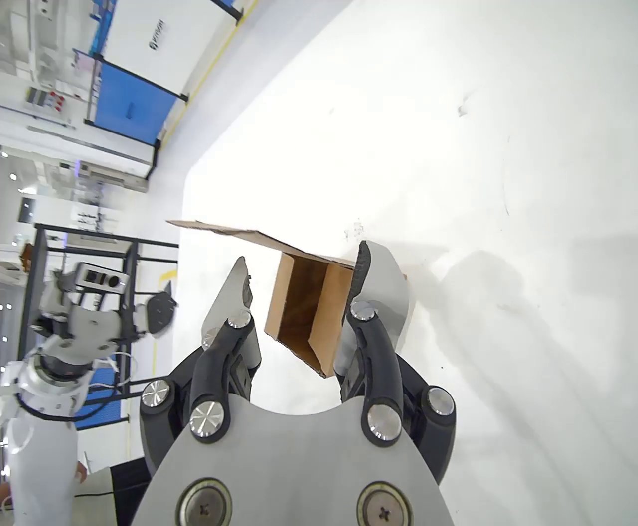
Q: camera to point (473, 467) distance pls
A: 15.6 cm
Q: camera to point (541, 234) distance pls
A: 15.0 cm
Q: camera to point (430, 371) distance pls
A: 18.9 cm
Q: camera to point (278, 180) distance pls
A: 38.3 cm
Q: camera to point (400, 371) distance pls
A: 7.7 cm
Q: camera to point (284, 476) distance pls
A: 4.7 cm
